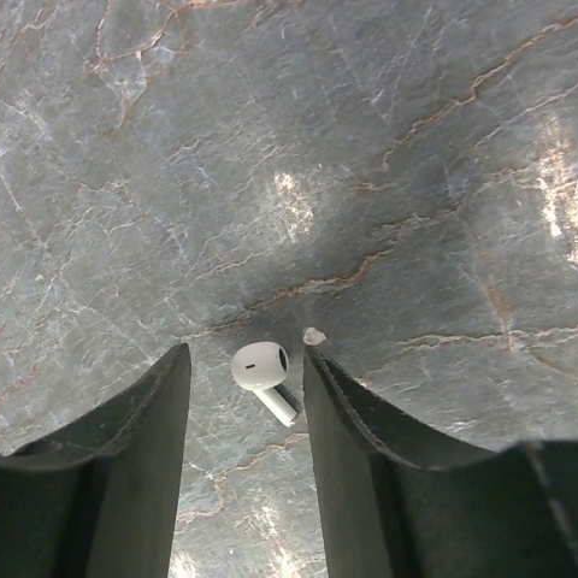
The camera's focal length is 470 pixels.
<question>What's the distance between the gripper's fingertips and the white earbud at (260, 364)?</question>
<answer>0.5 centimeters</answer>
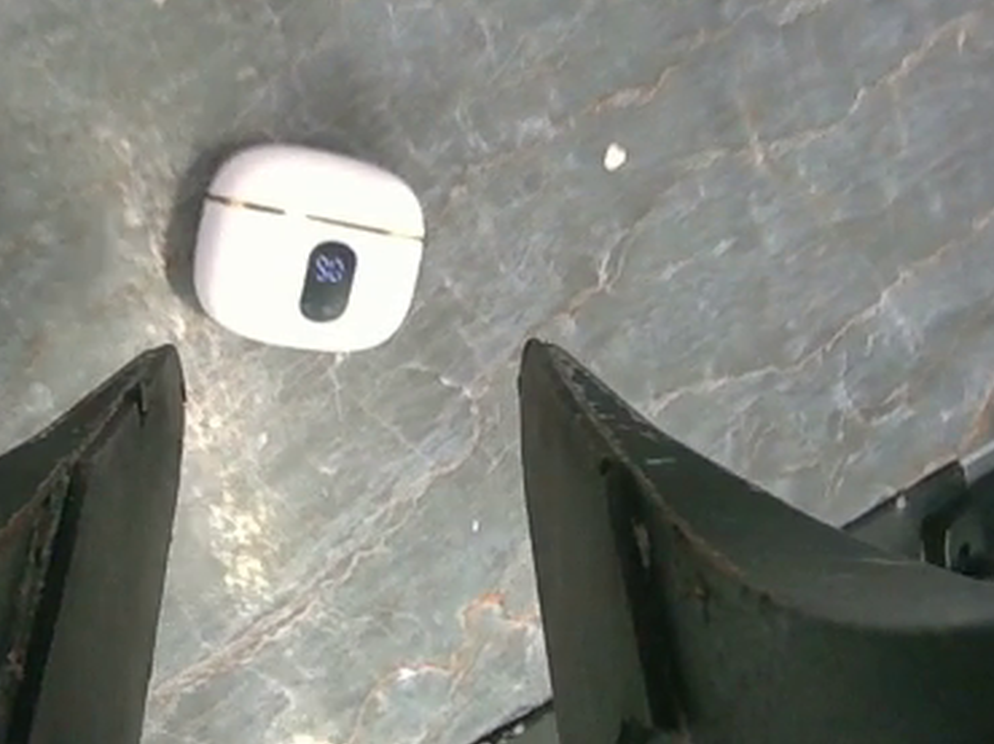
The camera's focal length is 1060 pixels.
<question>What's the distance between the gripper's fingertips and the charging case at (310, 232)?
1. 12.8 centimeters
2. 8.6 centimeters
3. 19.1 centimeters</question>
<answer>2.</answer>
